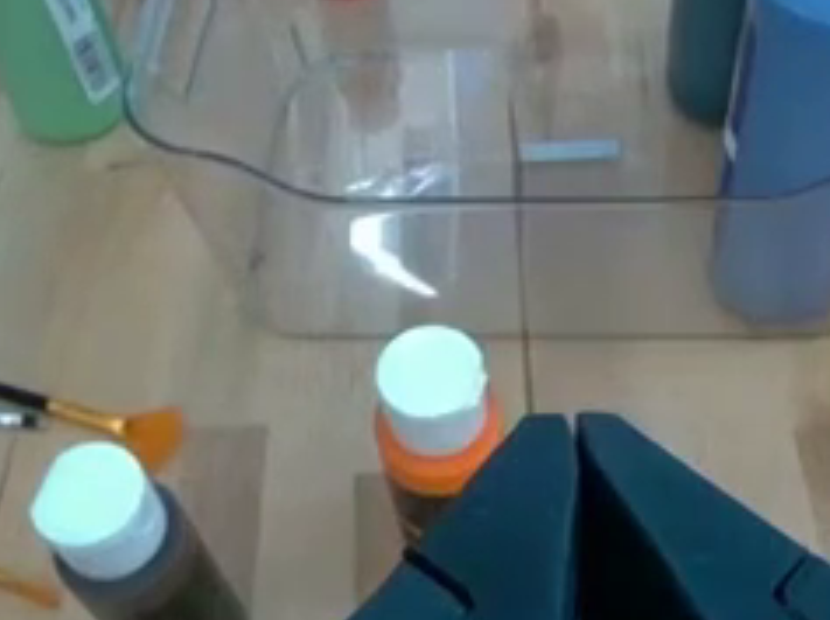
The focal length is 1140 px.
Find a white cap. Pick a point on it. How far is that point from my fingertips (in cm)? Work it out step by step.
Where the fingertips would meet: pixel (596, 470), depth ≈ 10.9 cm
White cap: pixel (96, 509), depth ≈ 26.2 cm
Forward = object depth - fingertip depth = 26.2 - 10.9 = 15.3 cm
Right of the fingertips ≈ -10.1 cm
Down from the fingertips ≈ 3.5 cm
Total distance = √(forward² + right² + down²) = √(15.3² + (-10.1)² + 3.5²) = 18.7 cm
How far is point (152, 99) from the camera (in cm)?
34.9
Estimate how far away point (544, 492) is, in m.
0.086
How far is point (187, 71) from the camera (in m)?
0.370
